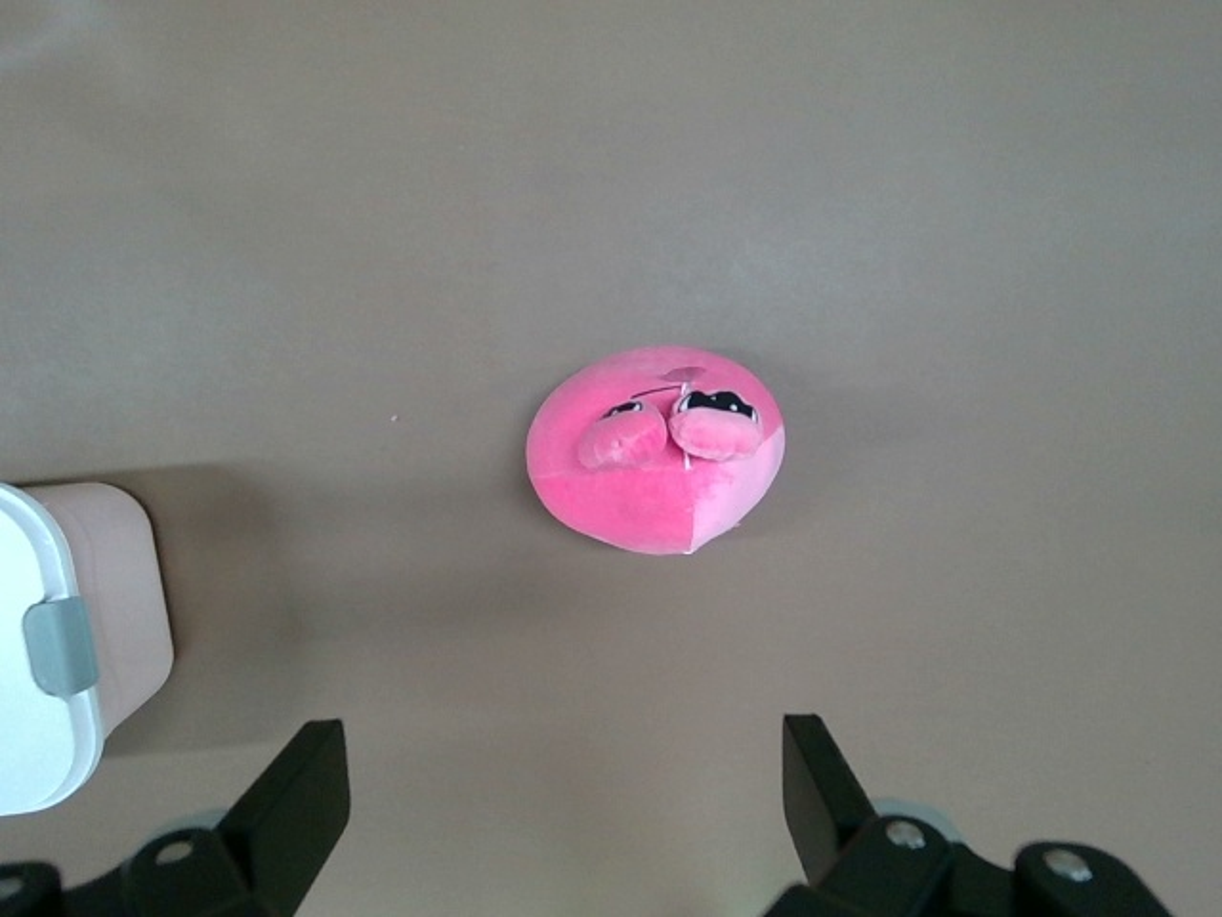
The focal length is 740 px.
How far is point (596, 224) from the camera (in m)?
0.60
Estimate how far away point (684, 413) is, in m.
0.45
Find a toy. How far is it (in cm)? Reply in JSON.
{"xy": [655, 447], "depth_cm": 43.6}
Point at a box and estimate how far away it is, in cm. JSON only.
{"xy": [86, 650], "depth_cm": 51.2}
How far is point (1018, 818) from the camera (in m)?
0.67
